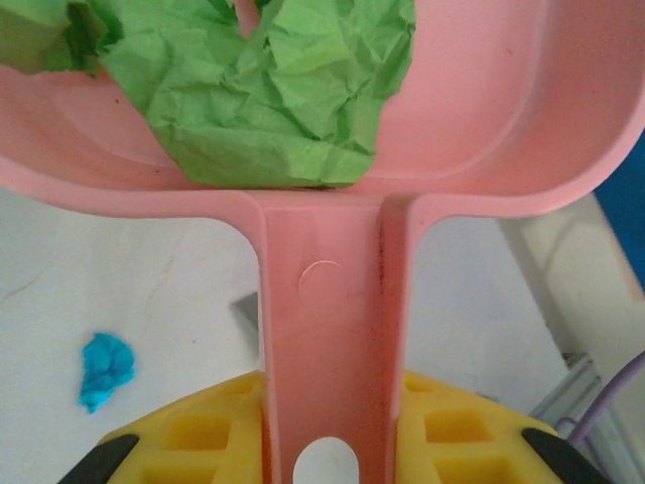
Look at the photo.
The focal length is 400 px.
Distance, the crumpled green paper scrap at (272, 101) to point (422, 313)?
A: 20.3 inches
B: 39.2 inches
A

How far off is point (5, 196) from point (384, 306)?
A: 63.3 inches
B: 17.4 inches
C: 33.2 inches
B

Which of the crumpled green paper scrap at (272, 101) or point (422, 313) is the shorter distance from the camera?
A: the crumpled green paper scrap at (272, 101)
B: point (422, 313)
A

